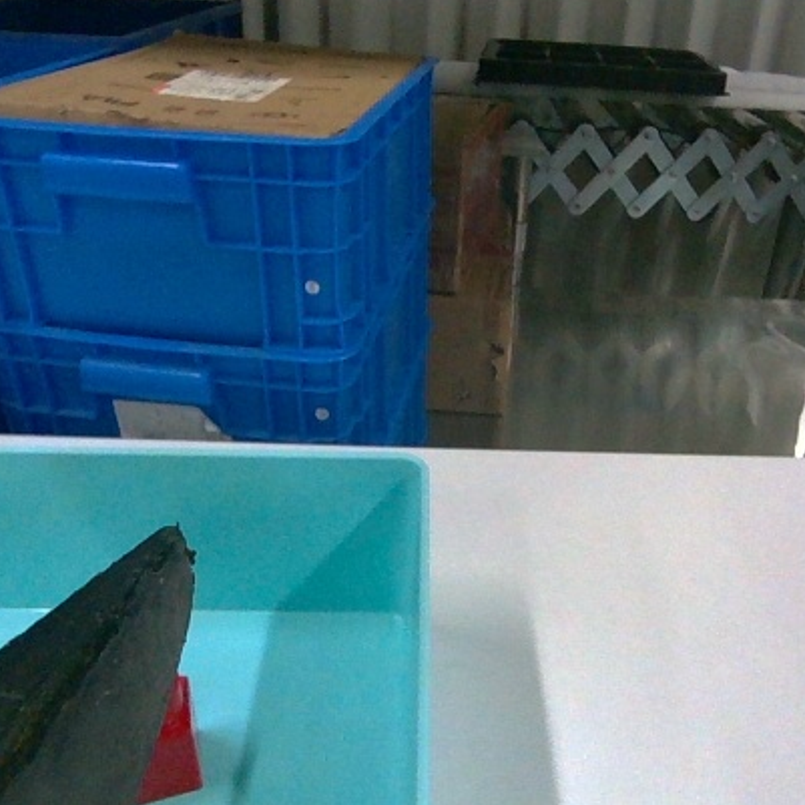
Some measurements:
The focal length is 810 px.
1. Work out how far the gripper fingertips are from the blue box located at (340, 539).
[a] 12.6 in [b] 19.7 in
[a] 12.6 in
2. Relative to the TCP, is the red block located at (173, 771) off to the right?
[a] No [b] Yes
[a] No
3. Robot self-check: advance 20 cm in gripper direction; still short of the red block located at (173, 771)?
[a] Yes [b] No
[b] No
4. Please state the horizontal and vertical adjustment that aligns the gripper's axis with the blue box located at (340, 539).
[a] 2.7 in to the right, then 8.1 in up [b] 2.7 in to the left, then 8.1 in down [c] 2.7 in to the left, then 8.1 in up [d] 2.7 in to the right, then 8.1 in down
[b] 2.7 in to the left, then 8.1 in down
